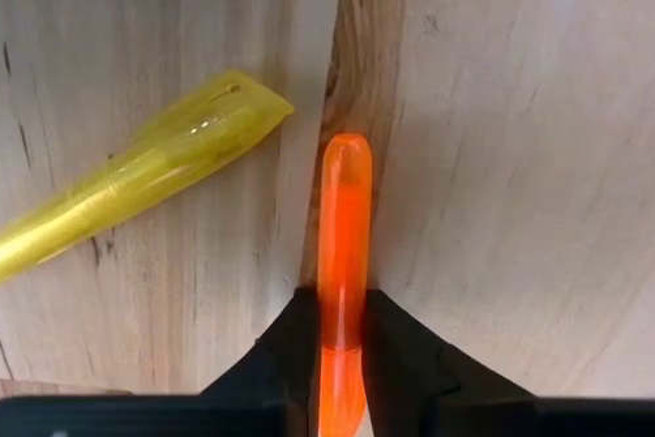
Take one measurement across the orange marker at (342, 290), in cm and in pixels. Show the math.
True span ≈ 1.2 cm
Endpoints: (318, 290), (366, 291)
Apparent span = sqrt((366 - 318)^2 + (291 - 290)^2) = 48 px
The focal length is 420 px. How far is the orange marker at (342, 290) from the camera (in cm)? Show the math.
Depth = focal length * true span / apparent span = 420 * 1.2 / 48 = 10.5 cm
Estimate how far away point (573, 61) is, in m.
0.084
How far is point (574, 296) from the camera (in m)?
0.110
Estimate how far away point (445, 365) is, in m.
0.067
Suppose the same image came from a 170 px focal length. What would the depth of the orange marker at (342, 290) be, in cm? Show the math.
Depth = focal length * true span / apparent span = 170 * 1.2 / 48 = 4.2 cm
